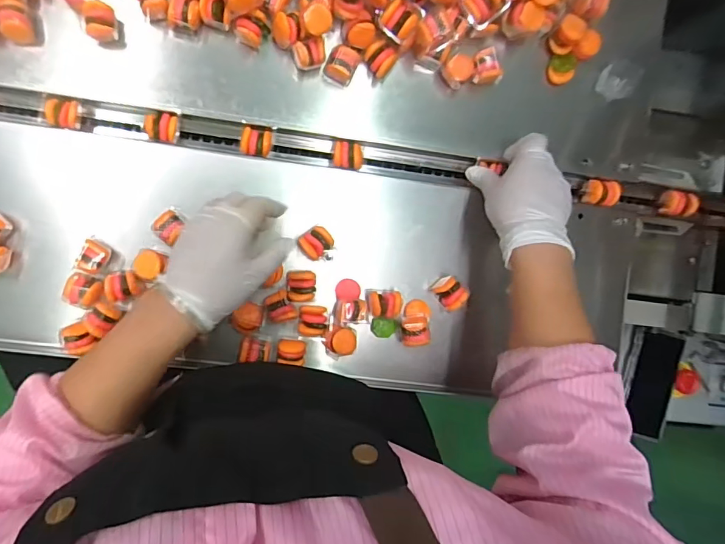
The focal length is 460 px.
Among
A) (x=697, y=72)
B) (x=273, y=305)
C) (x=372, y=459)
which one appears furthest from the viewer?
(x=697, y=72)

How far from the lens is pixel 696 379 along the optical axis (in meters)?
0.803

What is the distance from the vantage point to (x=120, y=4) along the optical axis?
463 millimetres

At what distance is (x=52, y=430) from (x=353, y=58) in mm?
440

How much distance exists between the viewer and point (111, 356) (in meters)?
0.338

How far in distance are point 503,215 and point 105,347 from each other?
37.4 cm

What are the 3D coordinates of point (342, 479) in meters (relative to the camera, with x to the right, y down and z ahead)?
(-0.013, 0.118, 0.265)

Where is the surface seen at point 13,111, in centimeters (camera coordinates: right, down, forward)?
(-39.0, -17.9, 47.6)

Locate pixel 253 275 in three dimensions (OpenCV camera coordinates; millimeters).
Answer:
(-94, 3, 387)

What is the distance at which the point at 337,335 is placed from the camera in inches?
19.39

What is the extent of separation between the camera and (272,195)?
0.703m

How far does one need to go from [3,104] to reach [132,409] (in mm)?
383

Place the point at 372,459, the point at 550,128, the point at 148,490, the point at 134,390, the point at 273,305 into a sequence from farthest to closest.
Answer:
the point at 550,128 → the point at 273,305 → the point at 134,390 → the point at 372,459 → the point at 148,490

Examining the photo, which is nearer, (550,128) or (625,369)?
(550,128)

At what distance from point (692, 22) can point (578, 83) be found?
311 mm

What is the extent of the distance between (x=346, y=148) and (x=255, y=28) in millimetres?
155

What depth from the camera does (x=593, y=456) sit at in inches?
14.56

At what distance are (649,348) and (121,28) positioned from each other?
0.863 m

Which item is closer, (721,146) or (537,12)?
(537,12)

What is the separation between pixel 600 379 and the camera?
40.8 cm

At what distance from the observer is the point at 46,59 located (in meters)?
0.450

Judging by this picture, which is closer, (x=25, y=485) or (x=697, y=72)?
(x=25, y=485)

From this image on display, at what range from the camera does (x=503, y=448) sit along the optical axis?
1.400 ft
